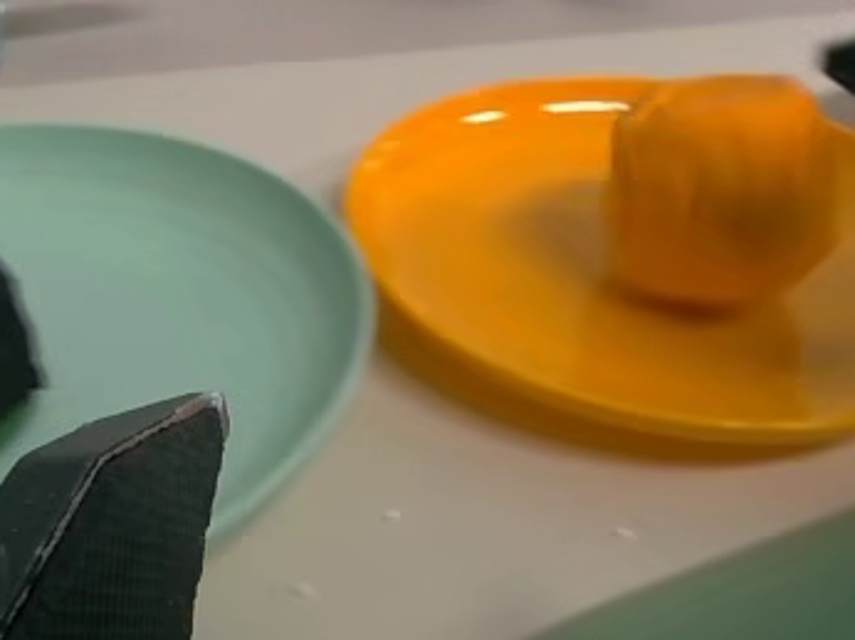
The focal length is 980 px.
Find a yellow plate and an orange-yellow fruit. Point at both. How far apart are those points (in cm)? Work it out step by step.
Yellow plate: at (517, 277), depth ≈ 28.3 cm
Orange-yellow fruit: at (722, 189), depth ≈ 24.3 cm
Offset in the image plane ≈ 5.3 cm
Depth offset = 28.3 − 24.3 = 4.0 cm
Total distance = √(offset in the image plane² + depth offset²) = √(5.3² + 4.0²) = 6.6 cm
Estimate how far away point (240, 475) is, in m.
0.20
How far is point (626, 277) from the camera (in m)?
0.27
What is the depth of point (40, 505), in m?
0.07
